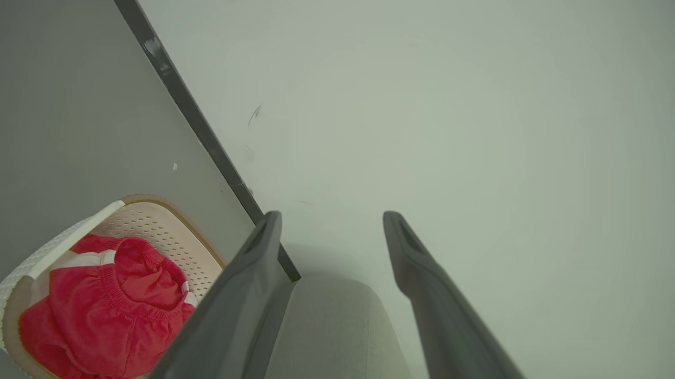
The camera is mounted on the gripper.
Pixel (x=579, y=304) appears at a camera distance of 70.3 cm.
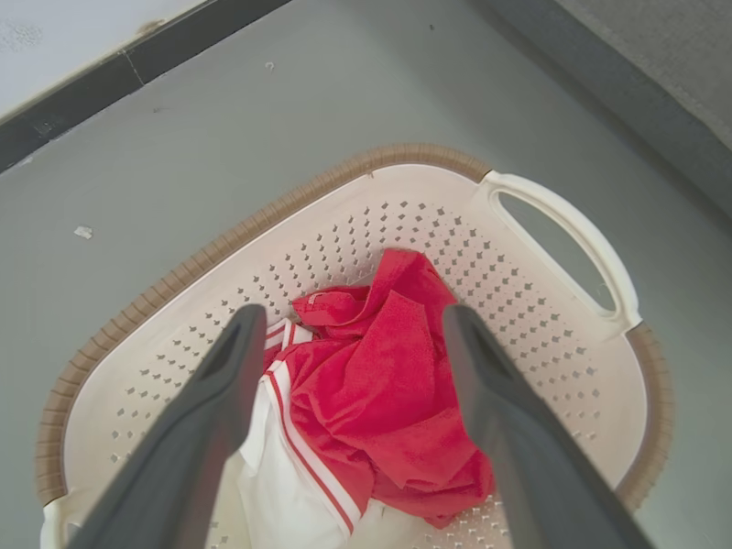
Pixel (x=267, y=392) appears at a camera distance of 30.2 cm.
